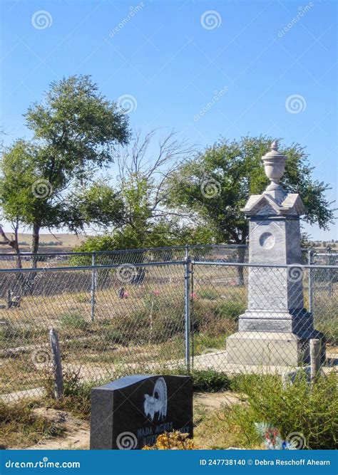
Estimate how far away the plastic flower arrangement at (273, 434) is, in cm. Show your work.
Opposite edges: (255, 423), (293, 449)
Physical span ~ 39.9 cm
Span in the image = sqrt((293 - 255)**2 + (449 - 423)**2) = 46 px
Focal length ~ 700 px
Depth = focal length * physical span / span in the image = 700 * 39.9 / 46 = 607.2 cm
